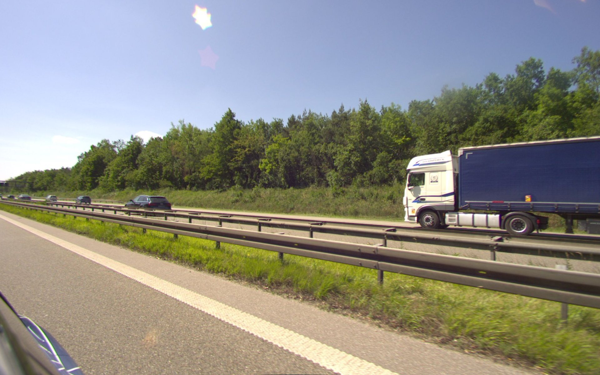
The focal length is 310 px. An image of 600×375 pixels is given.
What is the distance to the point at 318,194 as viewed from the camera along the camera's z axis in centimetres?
3498

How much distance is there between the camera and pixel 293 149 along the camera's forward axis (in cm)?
4361

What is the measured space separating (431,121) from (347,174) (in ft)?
36.3

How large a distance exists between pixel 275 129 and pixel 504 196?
47.3 meters

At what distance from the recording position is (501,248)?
518cm

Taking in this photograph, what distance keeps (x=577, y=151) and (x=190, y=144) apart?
62626mm

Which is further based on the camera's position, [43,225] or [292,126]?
[292,126]

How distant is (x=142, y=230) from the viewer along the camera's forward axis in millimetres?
10582

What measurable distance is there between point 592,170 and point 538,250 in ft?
33.8

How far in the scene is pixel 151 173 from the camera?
68392mm

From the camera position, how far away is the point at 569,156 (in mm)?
12489

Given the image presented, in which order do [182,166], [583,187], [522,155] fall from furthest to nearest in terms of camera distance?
[182,166] → [522,155] → [583,187]

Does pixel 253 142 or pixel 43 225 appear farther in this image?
pixel 253 142

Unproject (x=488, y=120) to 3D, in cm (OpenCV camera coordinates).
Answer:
(1900, -632, 3059)

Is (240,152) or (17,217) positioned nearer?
(17,217)

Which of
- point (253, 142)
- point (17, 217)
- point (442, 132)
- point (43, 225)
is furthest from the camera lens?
point (253, 142)

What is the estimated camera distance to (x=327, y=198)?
3421 cm

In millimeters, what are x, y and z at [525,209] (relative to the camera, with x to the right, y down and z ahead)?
(9850, 941, 13341)

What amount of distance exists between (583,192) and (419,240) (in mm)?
10398

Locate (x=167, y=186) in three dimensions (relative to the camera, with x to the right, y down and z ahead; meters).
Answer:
(-25.64, -0.09, 62.73)

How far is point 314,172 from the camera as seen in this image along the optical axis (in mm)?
42980

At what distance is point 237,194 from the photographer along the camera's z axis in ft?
143

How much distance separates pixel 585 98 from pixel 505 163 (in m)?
18.3
